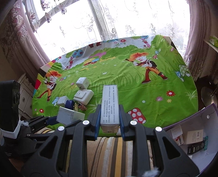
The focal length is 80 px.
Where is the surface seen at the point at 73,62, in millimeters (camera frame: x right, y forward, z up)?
(-296, 609, 178)

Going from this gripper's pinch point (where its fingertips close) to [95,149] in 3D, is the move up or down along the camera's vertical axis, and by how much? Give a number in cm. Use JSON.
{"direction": "down", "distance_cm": 9.7}

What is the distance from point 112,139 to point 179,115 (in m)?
0.206

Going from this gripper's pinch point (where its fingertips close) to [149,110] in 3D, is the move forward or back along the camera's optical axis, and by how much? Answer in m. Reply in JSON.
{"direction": "forward", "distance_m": 0.097}

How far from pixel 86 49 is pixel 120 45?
0.896 ft

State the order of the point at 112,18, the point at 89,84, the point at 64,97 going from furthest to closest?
the point at 112,18
the point at 89,84
the point at 64,97

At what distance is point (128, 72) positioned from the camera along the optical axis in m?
0.366

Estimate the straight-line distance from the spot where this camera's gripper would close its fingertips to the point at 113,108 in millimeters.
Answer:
27

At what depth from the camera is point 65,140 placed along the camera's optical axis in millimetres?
55

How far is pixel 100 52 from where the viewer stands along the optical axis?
0.583 metres

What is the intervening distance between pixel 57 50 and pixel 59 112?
81.3 cm

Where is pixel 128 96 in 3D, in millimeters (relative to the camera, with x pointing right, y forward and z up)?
(63, 281, -39)

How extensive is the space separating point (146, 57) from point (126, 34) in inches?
12.54

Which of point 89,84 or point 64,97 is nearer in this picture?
point 64,97

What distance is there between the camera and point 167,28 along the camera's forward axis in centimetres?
49.9

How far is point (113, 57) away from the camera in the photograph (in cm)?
49.4

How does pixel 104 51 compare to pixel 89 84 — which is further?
pixel 104 51

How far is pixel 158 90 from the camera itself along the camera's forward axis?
26.1 centimetres

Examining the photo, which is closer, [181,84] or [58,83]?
[181,84]

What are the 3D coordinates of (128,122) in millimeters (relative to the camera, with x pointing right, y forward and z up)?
(18, 78, -38)

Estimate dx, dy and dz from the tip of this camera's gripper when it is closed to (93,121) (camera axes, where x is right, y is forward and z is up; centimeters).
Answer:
(-1.8, -5.0, -0.2)

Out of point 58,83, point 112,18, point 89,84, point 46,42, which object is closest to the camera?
point 89,84

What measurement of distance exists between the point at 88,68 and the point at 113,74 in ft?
0.590

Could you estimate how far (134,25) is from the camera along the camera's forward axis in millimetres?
533

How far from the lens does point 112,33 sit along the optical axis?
0.583 metres

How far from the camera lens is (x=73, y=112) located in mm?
132

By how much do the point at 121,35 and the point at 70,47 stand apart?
480mm
